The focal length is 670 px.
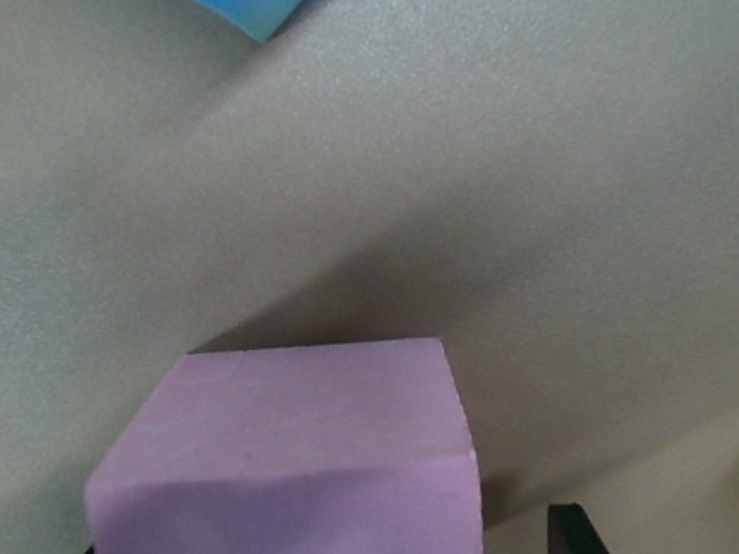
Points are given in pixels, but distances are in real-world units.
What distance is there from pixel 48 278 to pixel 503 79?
0.114 m

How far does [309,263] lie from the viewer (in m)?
0.157

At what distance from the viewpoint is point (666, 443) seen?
169 millimetres

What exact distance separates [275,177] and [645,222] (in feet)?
0.287

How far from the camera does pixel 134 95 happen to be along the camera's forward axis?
0.147 meters

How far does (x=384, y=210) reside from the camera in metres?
0.154

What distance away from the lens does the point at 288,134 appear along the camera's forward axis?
0.150 m

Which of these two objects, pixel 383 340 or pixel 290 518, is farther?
pixel 383 340

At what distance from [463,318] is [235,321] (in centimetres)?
5.5

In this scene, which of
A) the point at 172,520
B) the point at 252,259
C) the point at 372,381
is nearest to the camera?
the point at 172,520

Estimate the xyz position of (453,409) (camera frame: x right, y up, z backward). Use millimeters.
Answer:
(16, -24, -122)

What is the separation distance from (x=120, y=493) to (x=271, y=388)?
0.040 m

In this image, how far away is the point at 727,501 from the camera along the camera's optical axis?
0.569 ft

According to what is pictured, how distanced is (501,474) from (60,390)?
4.41 inches

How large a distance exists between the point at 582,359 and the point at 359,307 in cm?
5.7

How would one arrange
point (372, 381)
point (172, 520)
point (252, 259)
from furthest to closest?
point (252, 259)
point (372, 381)
point (172, 520)

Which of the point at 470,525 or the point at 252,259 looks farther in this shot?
the point at 252,259

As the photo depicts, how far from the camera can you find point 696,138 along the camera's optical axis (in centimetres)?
15.0

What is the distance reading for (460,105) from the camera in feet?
0.486

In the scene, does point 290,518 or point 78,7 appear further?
point 78,7

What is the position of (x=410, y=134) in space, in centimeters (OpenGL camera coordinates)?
(0.9, 3.2, -15.0)

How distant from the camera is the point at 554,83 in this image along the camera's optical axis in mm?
147

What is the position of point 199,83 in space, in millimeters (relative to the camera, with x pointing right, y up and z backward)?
(-37, 43, -147)
